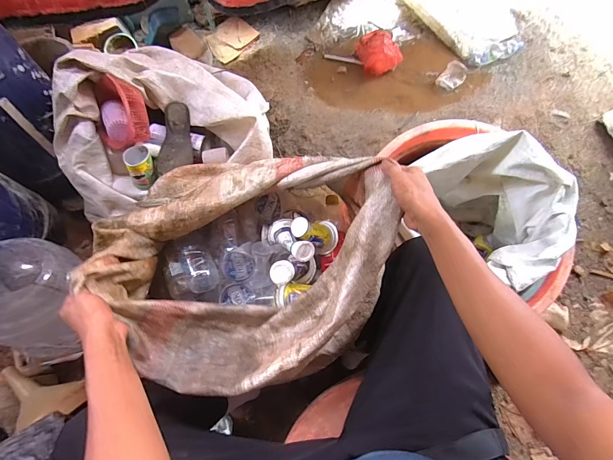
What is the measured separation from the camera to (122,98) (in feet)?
2.744

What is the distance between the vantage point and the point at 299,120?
4.096 feet

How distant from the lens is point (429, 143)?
37.11 inches

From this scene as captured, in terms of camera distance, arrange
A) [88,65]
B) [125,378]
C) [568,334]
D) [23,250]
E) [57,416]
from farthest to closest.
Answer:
[568,334] → [88,65] → [23,250] → [57,416] → [125,378]

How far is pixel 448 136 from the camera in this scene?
3.011ft

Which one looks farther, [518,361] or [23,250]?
[23,250]

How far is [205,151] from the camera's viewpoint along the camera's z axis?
90.5 centimetres

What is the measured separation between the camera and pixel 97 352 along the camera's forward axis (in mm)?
412

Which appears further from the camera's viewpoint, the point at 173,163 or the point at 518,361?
the point at 173,163

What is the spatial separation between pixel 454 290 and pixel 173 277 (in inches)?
21.48

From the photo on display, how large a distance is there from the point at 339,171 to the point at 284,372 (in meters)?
0.327

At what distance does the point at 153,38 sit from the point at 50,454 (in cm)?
144.6

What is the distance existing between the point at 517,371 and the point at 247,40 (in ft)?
5.112

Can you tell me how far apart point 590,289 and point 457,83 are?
0.916m

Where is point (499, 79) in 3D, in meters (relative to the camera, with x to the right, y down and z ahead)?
(0.827, -0.646, 1.425)

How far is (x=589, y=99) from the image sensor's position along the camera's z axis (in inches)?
53.30

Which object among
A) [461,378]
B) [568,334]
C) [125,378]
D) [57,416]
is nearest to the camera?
[125,378]

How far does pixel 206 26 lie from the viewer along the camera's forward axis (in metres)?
1.481

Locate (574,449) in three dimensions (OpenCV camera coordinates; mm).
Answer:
(238, 195, 295)

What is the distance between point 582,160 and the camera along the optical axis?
1.271 metres

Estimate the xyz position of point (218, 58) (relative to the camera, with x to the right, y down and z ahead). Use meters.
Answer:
(-0.388, -0.756, 1.466)

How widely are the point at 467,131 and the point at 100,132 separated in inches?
39.56

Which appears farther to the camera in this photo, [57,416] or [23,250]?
[23,250]
